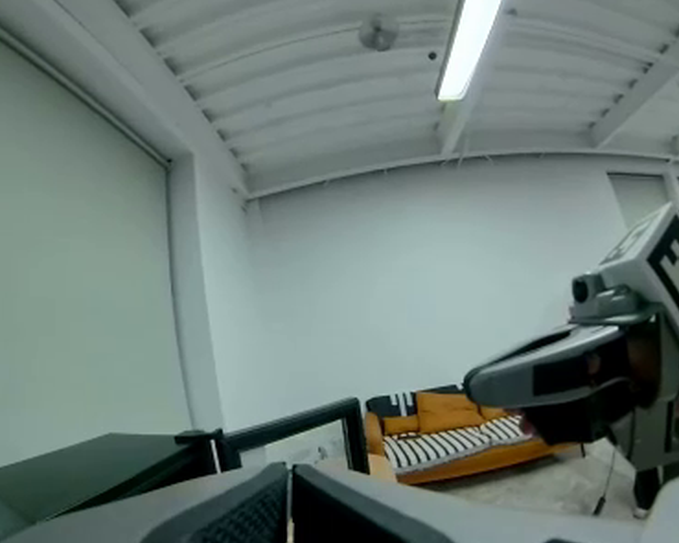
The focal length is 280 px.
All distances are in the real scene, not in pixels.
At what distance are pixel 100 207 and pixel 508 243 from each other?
316.5cm

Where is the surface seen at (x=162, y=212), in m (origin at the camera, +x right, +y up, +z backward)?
(-1.107, 0.422, -1.574)

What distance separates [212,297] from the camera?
62.50 inches

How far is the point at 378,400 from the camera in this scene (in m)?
2.275

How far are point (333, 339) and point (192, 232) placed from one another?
1.484 meters

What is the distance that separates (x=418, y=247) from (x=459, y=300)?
607 mm

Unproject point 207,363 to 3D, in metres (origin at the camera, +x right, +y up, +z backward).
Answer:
(-0.757, -0.517, -1.406)

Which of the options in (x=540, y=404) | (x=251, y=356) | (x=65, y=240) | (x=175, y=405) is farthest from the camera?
(x=251, y=356)

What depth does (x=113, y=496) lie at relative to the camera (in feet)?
0.752

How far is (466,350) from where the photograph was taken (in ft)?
7.840

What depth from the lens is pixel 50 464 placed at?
0.279m

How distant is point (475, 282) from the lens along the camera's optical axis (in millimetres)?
2534

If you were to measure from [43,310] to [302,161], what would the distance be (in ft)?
8.154

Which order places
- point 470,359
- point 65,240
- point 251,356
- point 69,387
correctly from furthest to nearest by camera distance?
point 470,359 > point 251,356 > point 65,240 > point 69,387

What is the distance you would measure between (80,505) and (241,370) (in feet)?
5.415

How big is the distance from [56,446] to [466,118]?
10.427 feet

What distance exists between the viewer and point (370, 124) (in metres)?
2.427

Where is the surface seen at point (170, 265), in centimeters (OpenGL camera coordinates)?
(-103.7, 6.8, -153.2)

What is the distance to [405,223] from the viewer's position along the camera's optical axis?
2676 mm

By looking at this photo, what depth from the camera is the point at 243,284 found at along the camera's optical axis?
2181mm

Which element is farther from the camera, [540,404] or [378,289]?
[378,289]

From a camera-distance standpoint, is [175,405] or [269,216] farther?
[269,216]

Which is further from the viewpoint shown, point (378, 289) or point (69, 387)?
point (378, 289)
